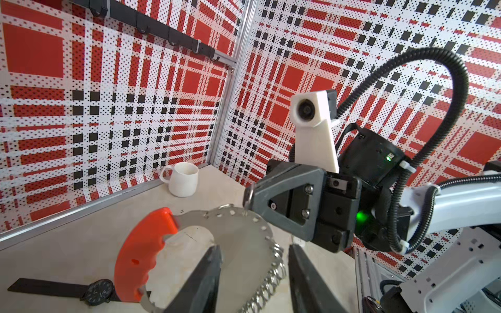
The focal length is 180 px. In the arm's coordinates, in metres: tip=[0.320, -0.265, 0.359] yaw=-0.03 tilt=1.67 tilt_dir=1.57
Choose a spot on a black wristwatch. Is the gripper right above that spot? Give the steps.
Black wristwatch: at (95, 292)
Spot straight below the gripper: below the image
Gap right in the image ≈ -0.203 m
Gap up in the image ≈ 0.148 m
Image right, in the arm's axes = (cos(yaw), sin(yaw)) = (cos(-0.03), sin(-0.03)) = (1.000, -0.030)
Image up, in the arm's axes = (-sin(yaw), cos(yaw)) = (0.030, 1.000)
Move = gap right × image right + gap up × image up = -0.203 × (1.000, -0.030) + 0.148 × (0.030, 1.000) = (-0.199, 0.154) m
Target = tip + move = (0.320, -0.265) + (-0.199, 0.154) = (0.121, -0.111) m
Length of the move = √((-0.199)² + 0.154²) = 0.252 m
Lined up (within 0.02 m)? 0.252 ≥ 0.02, so no
